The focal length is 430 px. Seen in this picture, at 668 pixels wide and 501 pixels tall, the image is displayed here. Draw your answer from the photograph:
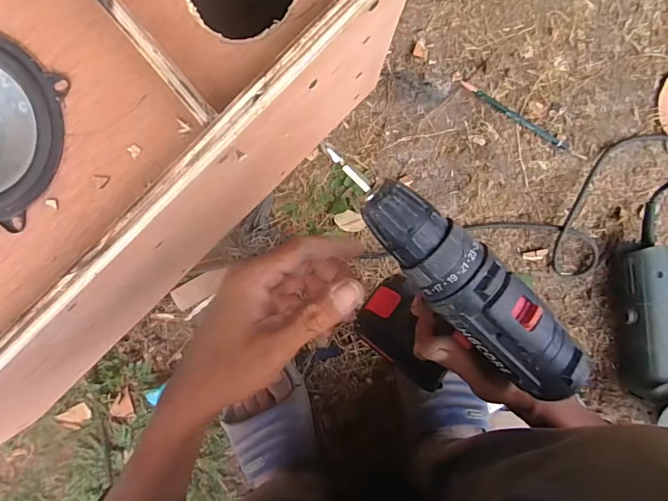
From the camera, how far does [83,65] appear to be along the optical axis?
0.282 meters

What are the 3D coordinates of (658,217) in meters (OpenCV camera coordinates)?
(0.444, -0.045, 0.583)

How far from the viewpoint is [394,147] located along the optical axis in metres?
0.546

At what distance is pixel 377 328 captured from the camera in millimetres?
416

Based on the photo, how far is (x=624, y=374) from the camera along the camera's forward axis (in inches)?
22.72

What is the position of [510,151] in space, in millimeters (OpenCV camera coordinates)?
(227, -128, 548)

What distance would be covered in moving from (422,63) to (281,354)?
0.435 metres

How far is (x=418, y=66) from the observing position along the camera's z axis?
1.772ft

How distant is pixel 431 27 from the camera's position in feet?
1.755

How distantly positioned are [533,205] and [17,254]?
21.89 inches

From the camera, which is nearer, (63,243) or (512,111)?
(63,243)

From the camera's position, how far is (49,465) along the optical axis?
588 mm

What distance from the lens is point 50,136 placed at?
0.284m

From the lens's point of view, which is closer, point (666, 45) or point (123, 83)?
point (123, 83)

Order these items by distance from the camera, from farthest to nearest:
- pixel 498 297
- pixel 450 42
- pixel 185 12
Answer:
pixel 450 42 → pixel 185 12 → pixel 498 297

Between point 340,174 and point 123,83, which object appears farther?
point 340,174

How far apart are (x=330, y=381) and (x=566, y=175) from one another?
1.377 feet

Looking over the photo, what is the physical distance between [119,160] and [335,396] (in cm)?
43.3

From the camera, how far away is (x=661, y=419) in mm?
532

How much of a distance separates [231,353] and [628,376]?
56.3cm

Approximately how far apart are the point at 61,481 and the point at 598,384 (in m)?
0.764

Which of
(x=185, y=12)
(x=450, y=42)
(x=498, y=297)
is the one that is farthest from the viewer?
(x=450, y=42)

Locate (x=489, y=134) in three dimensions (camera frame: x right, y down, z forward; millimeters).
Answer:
(198, -149, 544)
